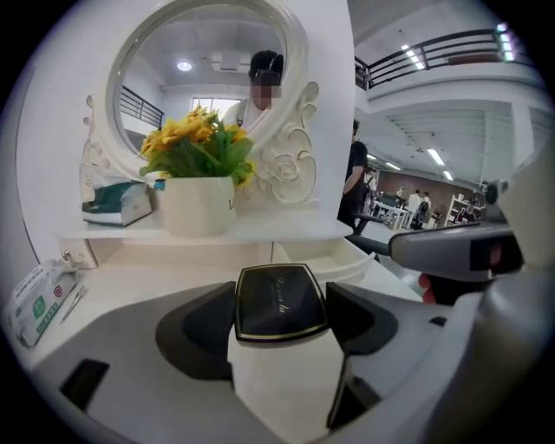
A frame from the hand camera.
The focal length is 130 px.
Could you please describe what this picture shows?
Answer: A gripper holds a dark, gold-edged object in front of a white dressing table with an ornate mirror and a pot of yellow flowers, with a large room and several people in the background.
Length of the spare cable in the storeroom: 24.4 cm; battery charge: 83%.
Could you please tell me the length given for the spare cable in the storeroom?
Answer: The spare cable's length is given as 24.4 cm.
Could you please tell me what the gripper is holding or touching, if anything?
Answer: It appears to be holding a dark, glossy case with a gold-coloured edge.
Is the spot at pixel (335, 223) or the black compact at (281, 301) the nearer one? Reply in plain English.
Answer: Of the spot at pixel (335, 223) and the black compact at (281, 301), the lower depth value goes to the black compact at (281, 301).
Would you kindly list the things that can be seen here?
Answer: In view are a white-framed mirror, yellow flowers in a white pot, soft packs that look like tissues or wipes, a white dressing table, a dark case with a gold edge, gripper jaws, and people in the background.
